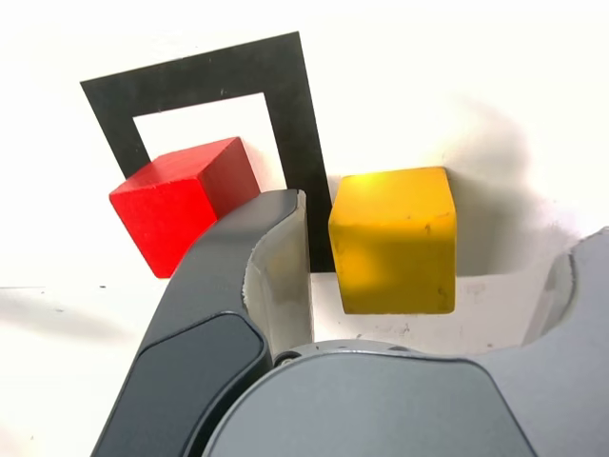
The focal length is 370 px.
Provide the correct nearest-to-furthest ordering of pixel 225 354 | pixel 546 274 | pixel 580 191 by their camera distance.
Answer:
pixel 225 354 < pixel 580 191 < pixel 546 274

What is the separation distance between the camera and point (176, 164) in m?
0.14

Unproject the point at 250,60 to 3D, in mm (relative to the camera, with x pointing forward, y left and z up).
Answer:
(138, 19, 63)

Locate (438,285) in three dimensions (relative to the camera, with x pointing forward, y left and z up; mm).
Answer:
(124, -45, -19)

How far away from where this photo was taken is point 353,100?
0.452ft

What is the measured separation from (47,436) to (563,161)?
1.581 feet

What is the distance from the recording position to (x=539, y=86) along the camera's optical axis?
0.12 meters

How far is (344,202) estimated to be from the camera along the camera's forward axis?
0.438 ft

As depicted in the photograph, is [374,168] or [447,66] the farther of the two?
[374,168]

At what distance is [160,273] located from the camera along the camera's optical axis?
14.9 centimetres

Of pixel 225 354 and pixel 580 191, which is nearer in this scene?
pixel 225 354

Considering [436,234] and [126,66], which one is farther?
[126,66]

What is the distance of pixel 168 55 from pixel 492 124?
0.406ft

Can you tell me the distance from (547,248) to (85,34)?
0.21m

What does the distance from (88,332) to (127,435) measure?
0.771ft

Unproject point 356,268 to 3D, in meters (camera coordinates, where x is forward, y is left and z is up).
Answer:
(0.128, -0.019, -0.013)

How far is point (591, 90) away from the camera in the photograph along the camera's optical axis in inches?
4.75

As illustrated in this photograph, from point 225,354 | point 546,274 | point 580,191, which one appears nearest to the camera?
point 225,354

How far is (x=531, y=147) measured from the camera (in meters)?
0.13

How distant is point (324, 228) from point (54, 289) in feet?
0.61

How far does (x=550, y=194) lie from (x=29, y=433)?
49.1cm

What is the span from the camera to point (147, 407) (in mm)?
61

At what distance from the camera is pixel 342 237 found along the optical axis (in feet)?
0.40
